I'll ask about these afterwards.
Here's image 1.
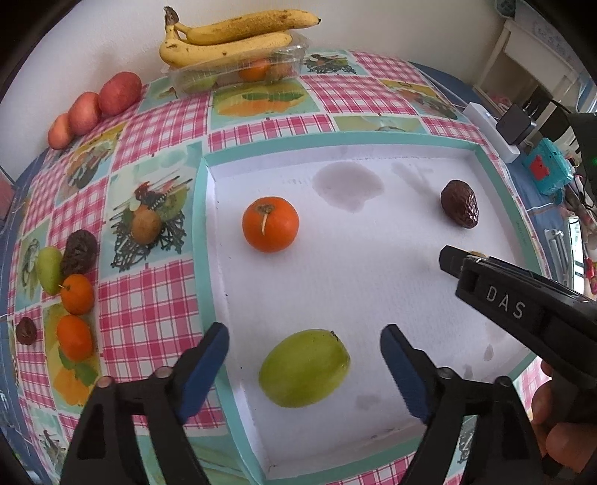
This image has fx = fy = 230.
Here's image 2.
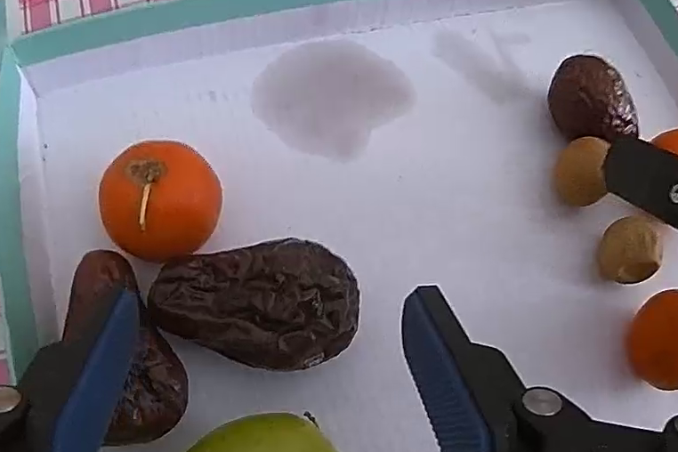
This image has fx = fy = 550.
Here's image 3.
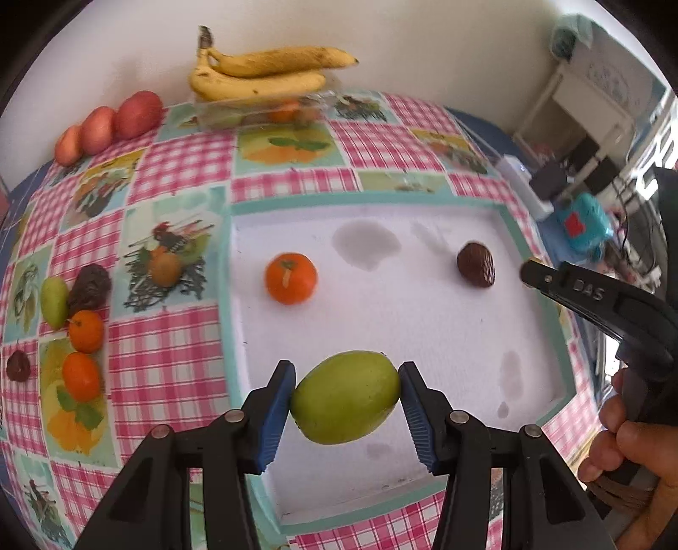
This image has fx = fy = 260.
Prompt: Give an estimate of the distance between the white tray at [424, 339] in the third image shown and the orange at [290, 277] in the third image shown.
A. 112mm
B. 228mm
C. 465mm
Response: A

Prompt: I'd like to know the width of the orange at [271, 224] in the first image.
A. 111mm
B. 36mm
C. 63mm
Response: B

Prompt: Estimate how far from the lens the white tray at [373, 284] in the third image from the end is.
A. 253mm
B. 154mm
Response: B

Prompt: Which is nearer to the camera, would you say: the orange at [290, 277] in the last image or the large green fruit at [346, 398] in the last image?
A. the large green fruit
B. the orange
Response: A

